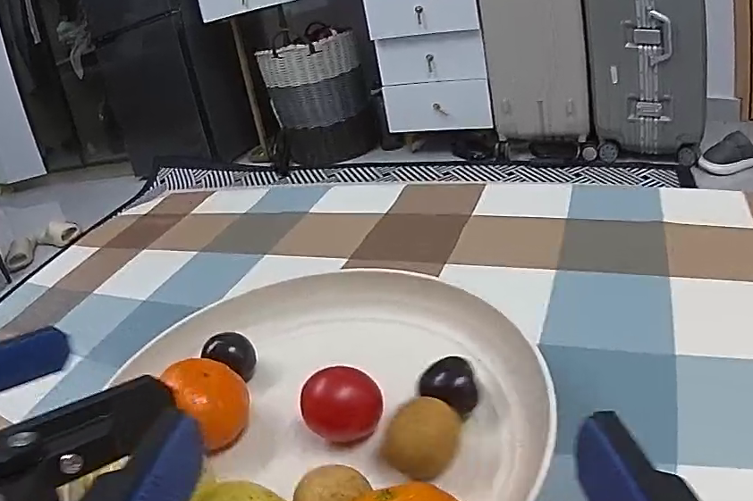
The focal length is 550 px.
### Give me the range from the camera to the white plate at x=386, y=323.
The depth is 10.5 in.

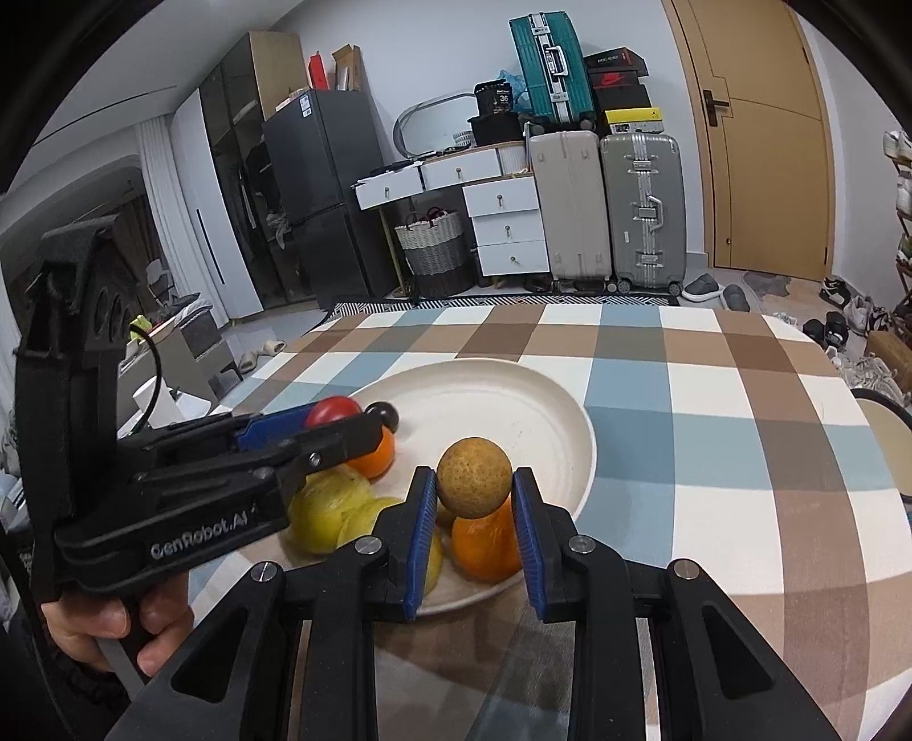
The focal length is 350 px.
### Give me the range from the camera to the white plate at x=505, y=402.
The depth is 9.8 in.

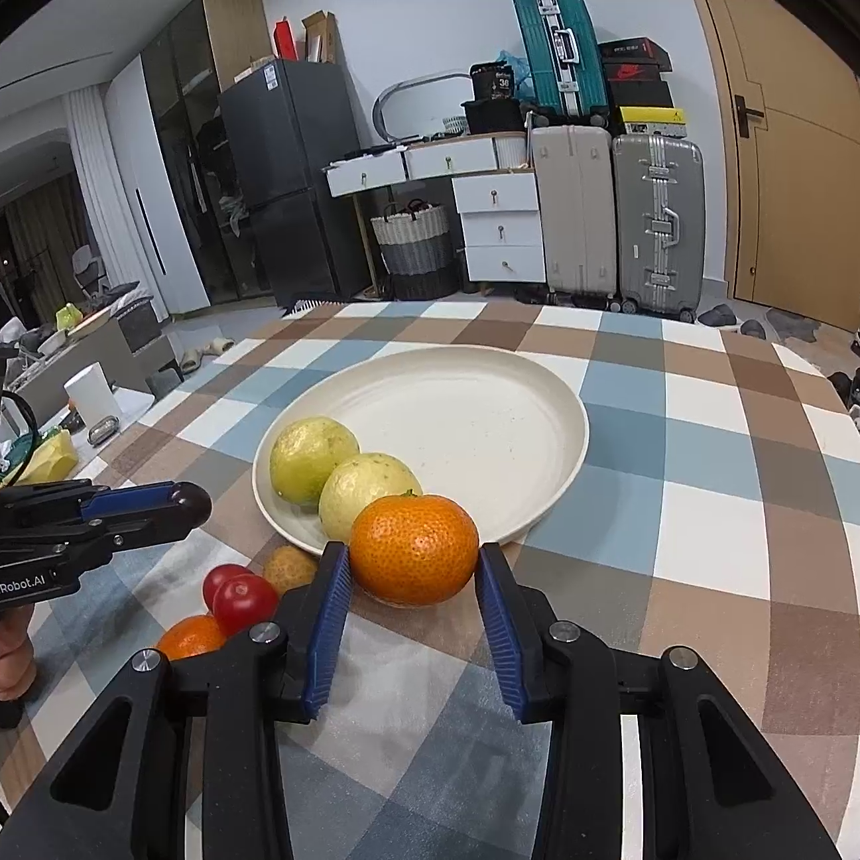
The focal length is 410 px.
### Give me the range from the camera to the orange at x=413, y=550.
The depth is 4.1 in.

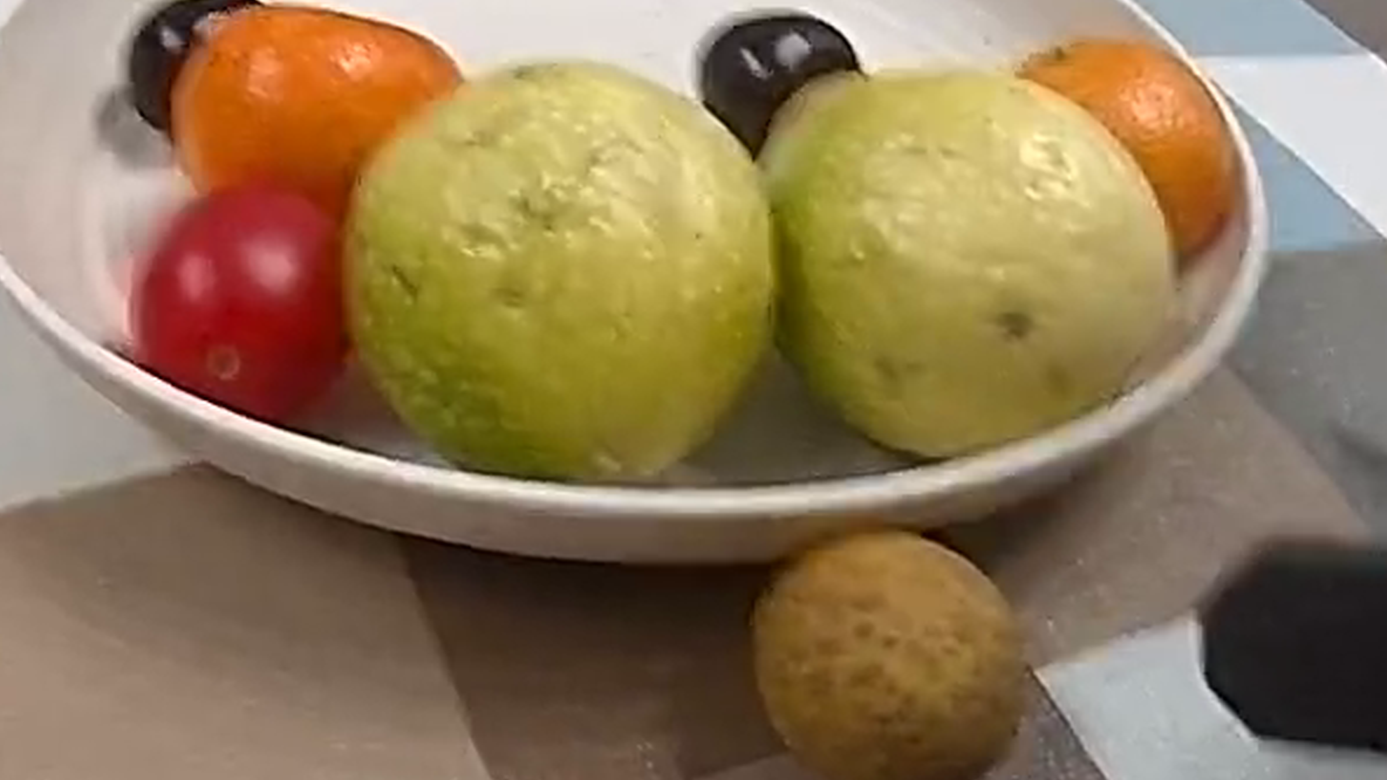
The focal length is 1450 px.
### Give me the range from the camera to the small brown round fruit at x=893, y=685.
The depth is 5.5 in.

